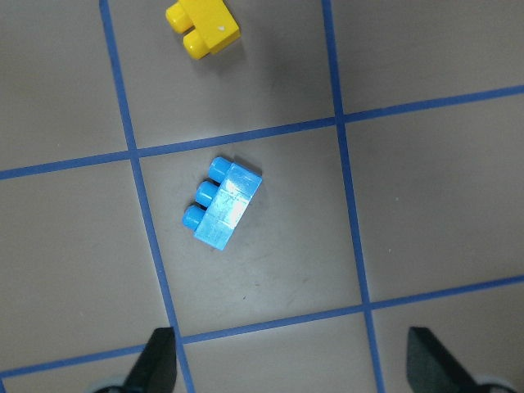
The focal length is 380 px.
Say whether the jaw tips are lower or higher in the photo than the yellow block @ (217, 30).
lower
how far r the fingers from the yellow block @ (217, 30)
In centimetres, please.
32.6
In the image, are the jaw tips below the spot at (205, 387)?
no
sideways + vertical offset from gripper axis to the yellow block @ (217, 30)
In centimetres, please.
6.2 to the left, 20.1 up
